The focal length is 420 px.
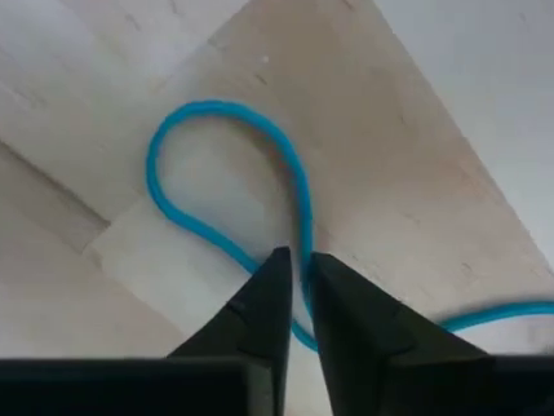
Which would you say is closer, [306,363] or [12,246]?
[12,246]

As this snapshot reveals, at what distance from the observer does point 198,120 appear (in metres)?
0.075

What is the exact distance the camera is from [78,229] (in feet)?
0.282

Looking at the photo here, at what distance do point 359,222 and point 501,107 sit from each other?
33 millimetres

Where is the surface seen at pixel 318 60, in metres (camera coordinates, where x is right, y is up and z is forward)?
(0.007, 0.025, 0.070)

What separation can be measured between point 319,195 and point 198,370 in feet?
0.178

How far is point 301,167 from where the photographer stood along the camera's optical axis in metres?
0.080

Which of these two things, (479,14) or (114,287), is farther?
(114,287)

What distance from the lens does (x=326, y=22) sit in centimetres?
6.7

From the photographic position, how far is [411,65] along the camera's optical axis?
71 mm

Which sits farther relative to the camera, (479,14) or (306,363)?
(306,363)

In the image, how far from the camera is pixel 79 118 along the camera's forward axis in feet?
0.242

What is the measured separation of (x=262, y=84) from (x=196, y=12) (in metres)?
0.015

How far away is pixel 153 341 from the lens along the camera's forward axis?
0.104 metres

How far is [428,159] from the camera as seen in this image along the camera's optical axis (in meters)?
0.080

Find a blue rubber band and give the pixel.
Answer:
[224, 166]

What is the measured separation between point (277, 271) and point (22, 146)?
5.4 cm

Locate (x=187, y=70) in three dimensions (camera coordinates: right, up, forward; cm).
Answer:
(-1.5, 2.3, 7.0)
